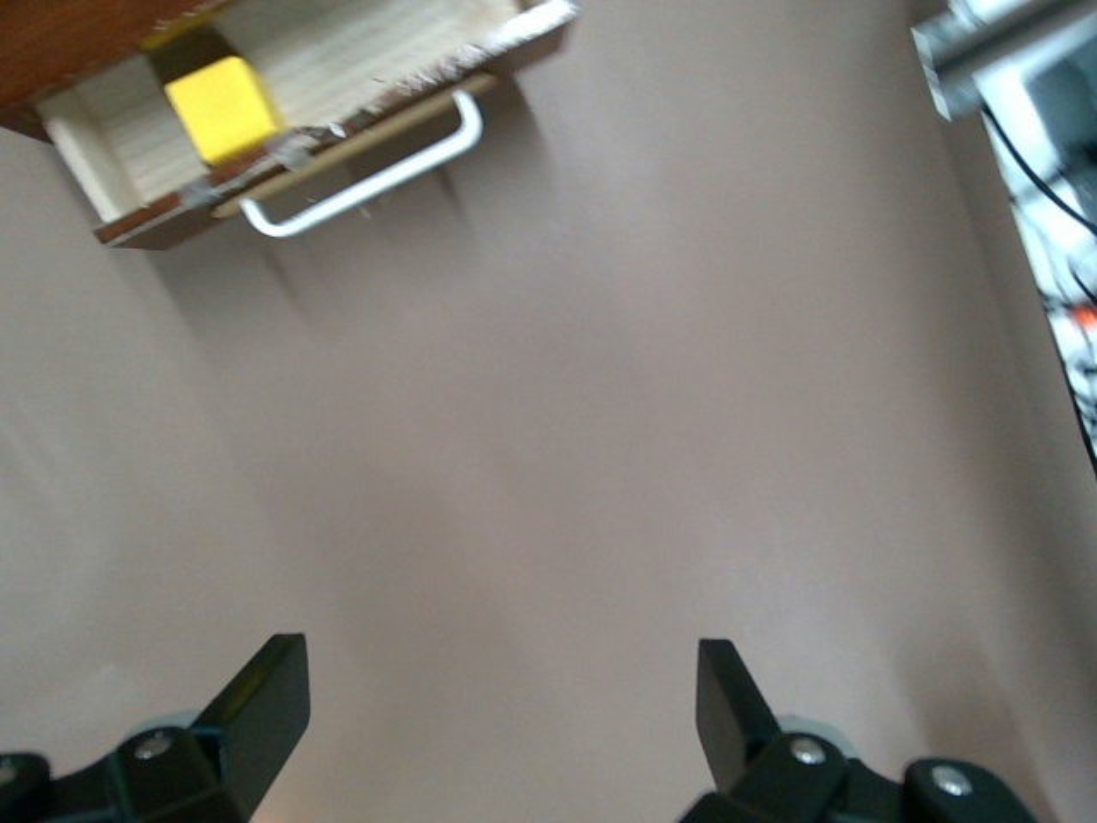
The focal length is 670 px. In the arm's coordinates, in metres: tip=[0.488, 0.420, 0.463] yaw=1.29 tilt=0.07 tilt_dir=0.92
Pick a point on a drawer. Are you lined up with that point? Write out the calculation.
Drawer: pixel (364, 76)
Where the gripper would land: (503, 406)
Error right in the picture ≈ -0.092 m
Error up in the picture ≈ 0.251 m
Picture right, in the arm's axes = (cos(yaw), sin(yaw)) = (cos(1.29), sin(1.29)) = (0.277, 0.961)
Picture up, in the arm's axes = (-sin(yaw), cos(yaw)) = (-0.961, 0.277)
Move = error right × picture right + error up × picture up = -0.092 × (0.277, 0.961) + 0.251 × (-0.961, 0.277) = (-0.267, -0.019) m
New position = tip + move = (0.488, 0.420) + (-0.267, -0.019) = (0.221, 0.401) m
Length of the move = √((-0.267)² + (-0.019)²) = 0.268 m
Lined up (within 0.02 m)? 0.268 ≥ 0.02, so no
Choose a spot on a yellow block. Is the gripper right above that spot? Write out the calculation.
Yellow block: pixel (223, 103)
Where the gripper would land: (503, 406)
Error right in the picture ≈ -0.172 m
Error up in the picture ≈ 0.219 m
Picture right, in the arm's axes = (cos(yaw), sin(yaw)) = (cos(1.29), sin(1.29)) = (0.277, 0.961)
Picture up, in the arm's axes = (-sin(yaw), cos(yaw)) = (-0.961, 0.277)
Move = error right × picture right + error up × picture up = -0.172 × (0.277, 0.961) + 0.219 × (-0.961, 0.277) = (-0.258, -0.105) m
New position = tip + move = (0.488, 0.420) + (-0.258, -0.105) = (0.230, 0.315) m
Length of the move = √((-0.258)² + (-0.105)²) = 0.279 m
Lined up (within 0.02 m)? 0.279 ≥ 0.02, so no
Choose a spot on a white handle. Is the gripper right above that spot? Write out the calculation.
White handle: pixel (451, 146)
Where the gripper would land: (503, 406)
Error right in the picture ≈ -0.032 m
Error up in the picture ≈ 0.200 m
Picture right, in the arm's axes = (cos(yaw), sin(yaw)) = (cos(1.29), sin(1.29)) = (0.277, 0.961)
Picture up, in the arm's axes = (-sin(yaw), cos(yaw)) = (-0.961, 0.277)
Move = error right × picture right + error up × picture up = -0.032 × (0.277, 0.961) + 0.200 × (-0.961, 0.277) = (-0.201, 0.025) m
New position = tip + move = (0.488, 0.420) + (-0.201, 0.025) = (0.287, 0.445) m
Length of the move = √((-0.201)² + 0.025²) = 0.203 m
Lined up (within 0.02 m)? 0.203 ≥ 0.02, so no
